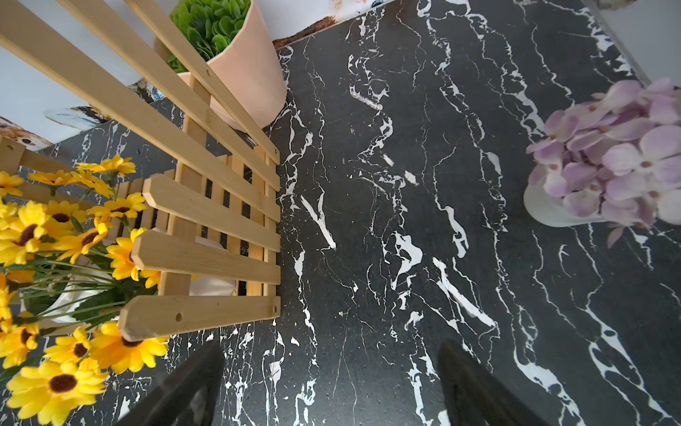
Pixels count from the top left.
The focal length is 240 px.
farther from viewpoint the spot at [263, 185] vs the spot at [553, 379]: the spot at [263, 185]
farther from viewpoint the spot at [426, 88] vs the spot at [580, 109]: the spot at [426, 88]
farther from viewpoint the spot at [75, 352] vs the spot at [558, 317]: the spot at [558, 317]
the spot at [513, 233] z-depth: 9.2 inches
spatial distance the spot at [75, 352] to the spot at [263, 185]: 8.0 inches
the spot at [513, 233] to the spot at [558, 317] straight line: 2.9 inches
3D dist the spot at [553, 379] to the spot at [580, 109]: 7.7 inches
